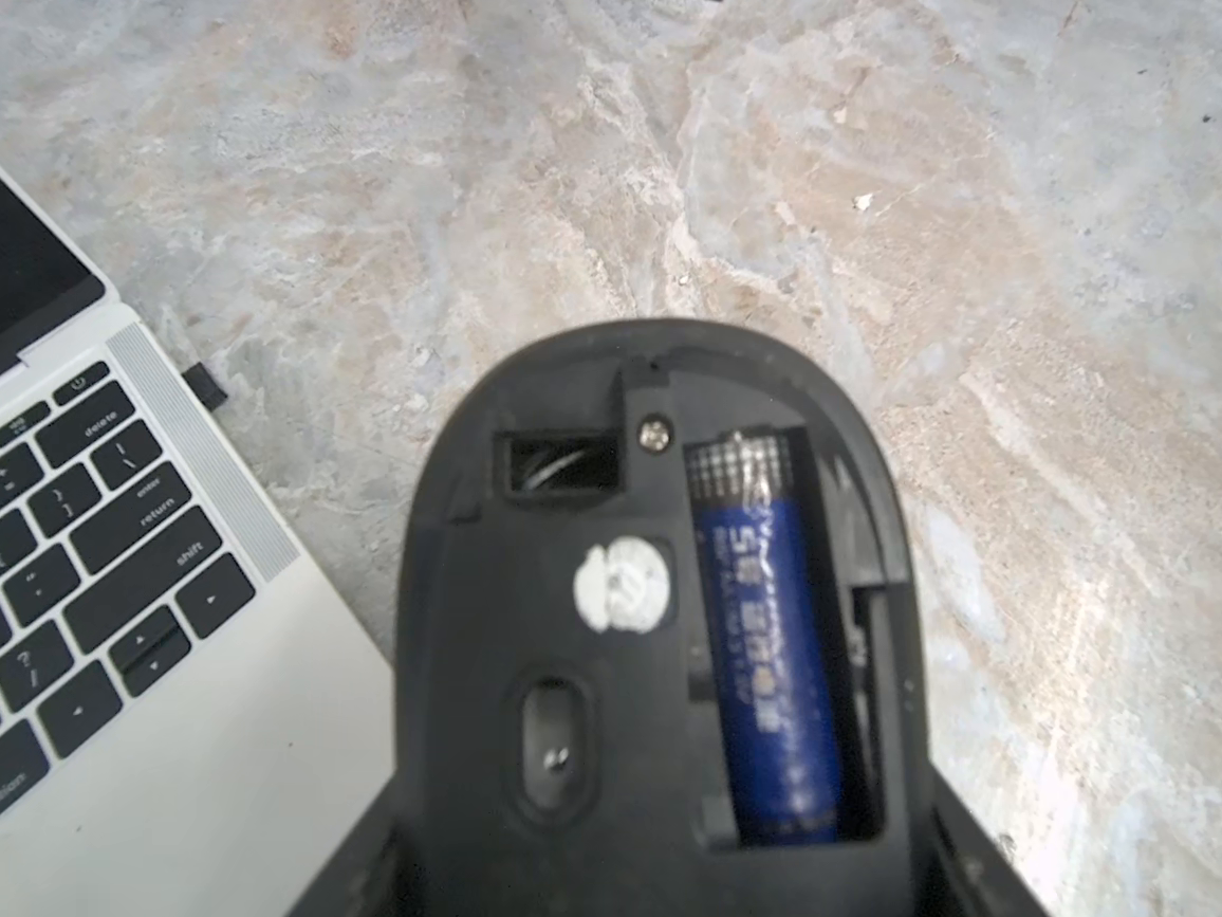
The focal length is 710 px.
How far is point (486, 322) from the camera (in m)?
0.244
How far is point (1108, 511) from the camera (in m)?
0.207
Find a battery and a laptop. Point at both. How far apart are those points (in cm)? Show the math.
Battery: at (773, 692), depth ≈ 7.3 cm
Laptop: at (33, 753), depth ≈ 17.7 cm
Gap across the image ≈ 18.0 cm
Depth gap = 17.7 − 7.3 = 10.4 cm
Distance = √(gap across the image² + depth gap²) = √(18.0² + 10.4²) = 20.8 cm
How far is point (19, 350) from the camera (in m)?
0.231
